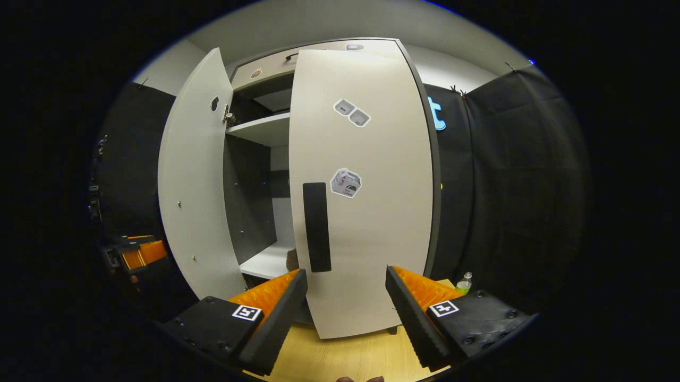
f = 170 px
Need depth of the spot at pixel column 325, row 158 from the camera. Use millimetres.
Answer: 292
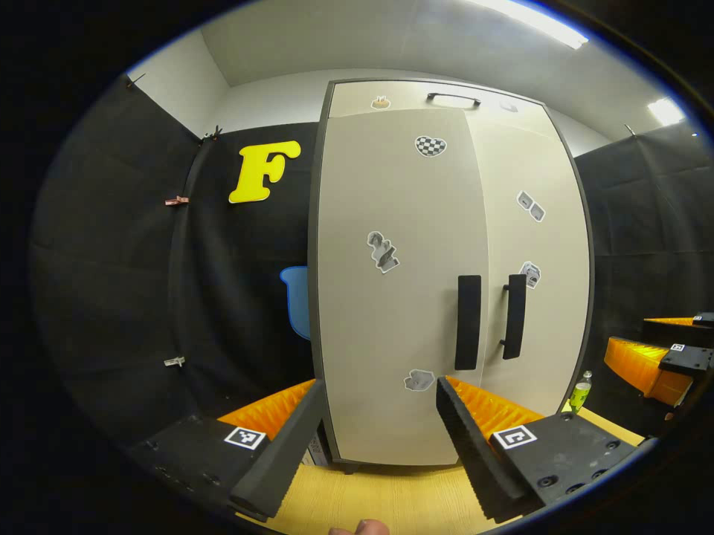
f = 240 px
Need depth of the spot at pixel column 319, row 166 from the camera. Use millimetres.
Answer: 384
